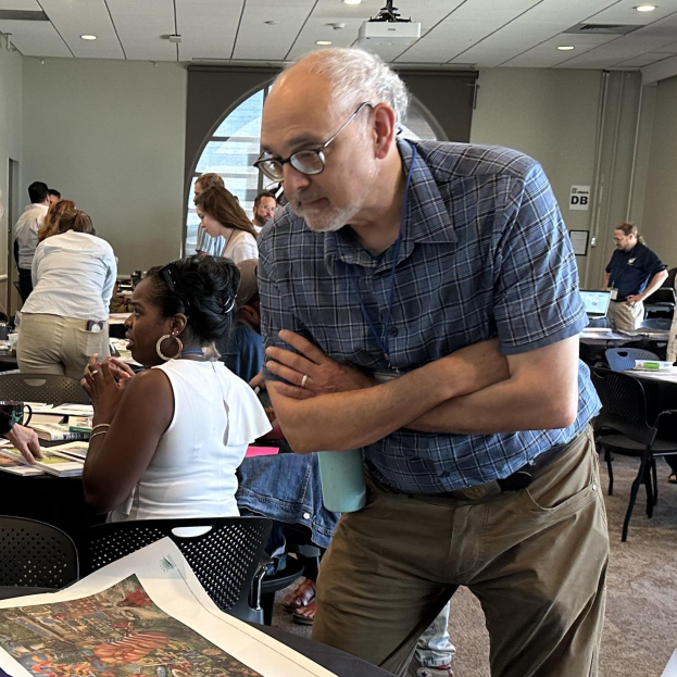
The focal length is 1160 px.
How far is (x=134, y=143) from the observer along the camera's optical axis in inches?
621

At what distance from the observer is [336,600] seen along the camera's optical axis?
209 cm

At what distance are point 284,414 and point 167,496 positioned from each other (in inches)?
36.2

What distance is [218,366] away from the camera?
9.65ft

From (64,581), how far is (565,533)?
3.17 feet

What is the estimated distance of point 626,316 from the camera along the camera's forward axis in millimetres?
9906

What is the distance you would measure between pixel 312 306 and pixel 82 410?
221 cm

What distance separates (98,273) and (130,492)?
375 cm

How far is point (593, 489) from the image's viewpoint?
6.95ft

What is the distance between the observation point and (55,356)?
21.0 ft

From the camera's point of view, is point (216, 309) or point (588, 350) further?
point (588, 350)

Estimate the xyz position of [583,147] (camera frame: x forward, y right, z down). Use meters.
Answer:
(15.94, 3.27, -2.53)

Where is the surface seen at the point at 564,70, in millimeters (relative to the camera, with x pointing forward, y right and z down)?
(15842, 2987, -3513)

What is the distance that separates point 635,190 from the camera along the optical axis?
1593 cm

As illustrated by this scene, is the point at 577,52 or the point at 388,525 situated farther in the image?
the point at 577,52

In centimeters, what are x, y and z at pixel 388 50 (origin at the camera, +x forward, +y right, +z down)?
(1318, 55, -313)

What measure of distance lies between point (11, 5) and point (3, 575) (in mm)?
10595

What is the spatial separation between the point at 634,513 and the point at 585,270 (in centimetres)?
1001

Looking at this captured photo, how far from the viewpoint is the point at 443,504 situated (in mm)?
2035

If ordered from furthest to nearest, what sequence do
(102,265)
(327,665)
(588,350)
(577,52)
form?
(577,52) → (588,350) → (102,265) → (327,665)

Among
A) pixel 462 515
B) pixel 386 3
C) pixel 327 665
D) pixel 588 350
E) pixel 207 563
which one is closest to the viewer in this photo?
pixel 327 665

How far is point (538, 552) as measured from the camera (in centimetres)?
201

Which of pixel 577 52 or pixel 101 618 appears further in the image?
pixel 577 52
